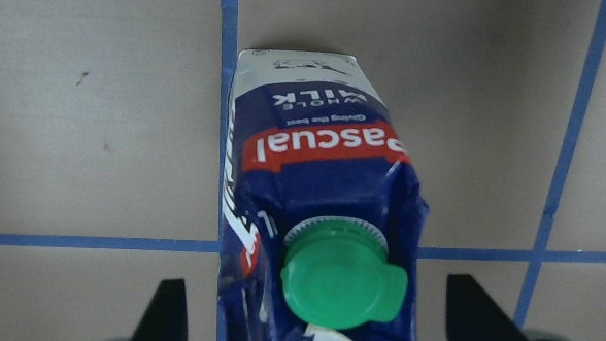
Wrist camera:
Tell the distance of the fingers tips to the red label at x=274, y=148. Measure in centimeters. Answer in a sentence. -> The distance separating the red label at x=274, y=148 from the fingertips is 5.2 cm.
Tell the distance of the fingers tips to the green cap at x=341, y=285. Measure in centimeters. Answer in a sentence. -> The distance separating the green cap at x=341, y=285 from the fingertips is 2.9 cm.
